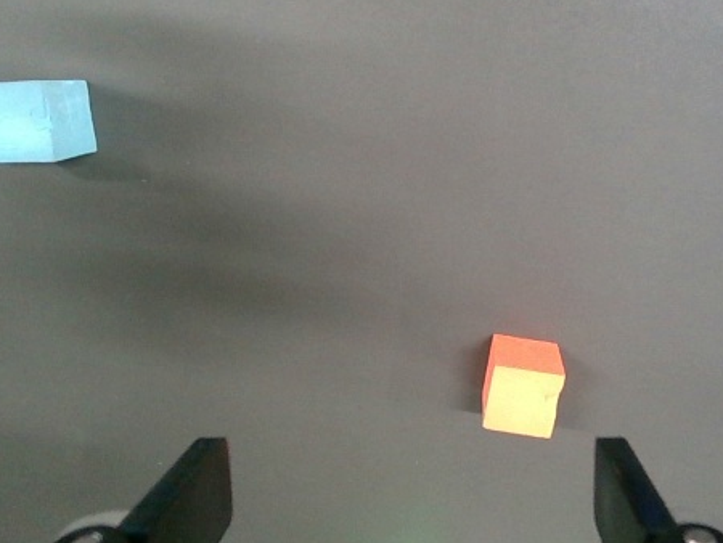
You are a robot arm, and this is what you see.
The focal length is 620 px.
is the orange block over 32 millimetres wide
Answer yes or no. Yes.
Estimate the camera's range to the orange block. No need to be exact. The depth is 527 millimetres.
